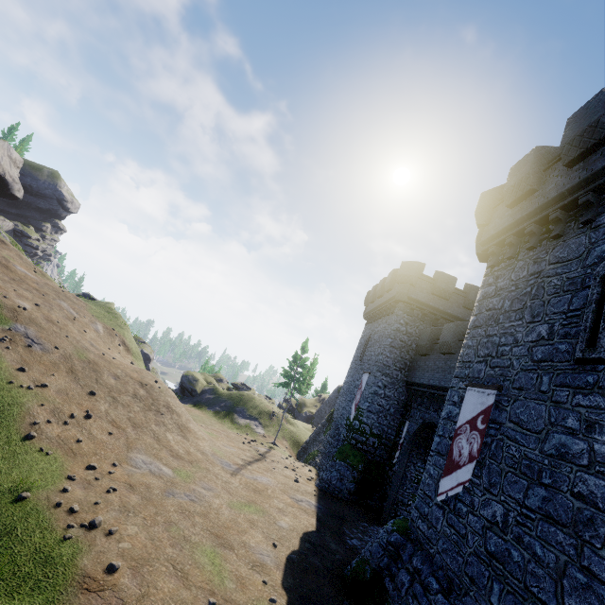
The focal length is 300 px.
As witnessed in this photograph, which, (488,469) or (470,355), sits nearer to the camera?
(488,469)

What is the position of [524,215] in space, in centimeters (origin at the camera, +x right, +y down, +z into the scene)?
(799, -315, 1091)

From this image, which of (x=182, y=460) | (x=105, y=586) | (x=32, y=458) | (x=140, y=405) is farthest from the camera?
(x=140, y=405)

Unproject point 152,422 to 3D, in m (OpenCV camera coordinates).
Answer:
(-8.14, 6.50, 16.44)

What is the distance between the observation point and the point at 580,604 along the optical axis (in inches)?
207

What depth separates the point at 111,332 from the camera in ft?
81.5

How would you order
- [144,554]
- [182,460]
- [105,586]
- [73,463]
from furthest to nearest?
[182,460] > [73,463] > [144,554] > [105,586]

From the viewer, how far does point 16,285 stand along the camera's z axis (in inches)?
814

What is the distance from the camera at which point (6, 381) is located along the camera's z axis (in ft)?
39.9

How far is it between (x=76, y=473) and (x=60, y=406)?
12.3ft

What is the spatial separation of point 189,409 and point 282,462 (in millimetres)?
12904

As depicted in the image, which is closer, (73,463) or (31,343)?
(73,463)

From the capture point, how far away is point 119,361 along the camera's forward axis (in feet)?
66.0

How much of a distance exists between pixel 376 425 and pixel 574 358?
15.9 m

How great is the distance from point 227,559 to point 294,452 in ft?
70.7

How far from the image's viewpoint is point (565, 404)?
7035 mm

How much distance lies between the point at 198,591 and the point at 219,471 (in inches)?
318

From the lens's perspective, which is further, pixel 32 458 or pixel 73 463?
pixel 73 463

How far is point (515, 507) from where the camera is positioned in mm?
7188

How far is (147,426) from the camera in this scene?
15.8 m

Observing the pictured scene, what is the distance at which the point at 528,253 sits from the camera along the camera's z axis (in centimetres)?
1061

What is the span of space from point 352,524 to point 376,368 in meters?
9.82

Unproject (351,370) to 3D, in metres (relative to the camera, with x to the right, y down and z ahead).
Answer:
(4.87, 6.77, 30.28)
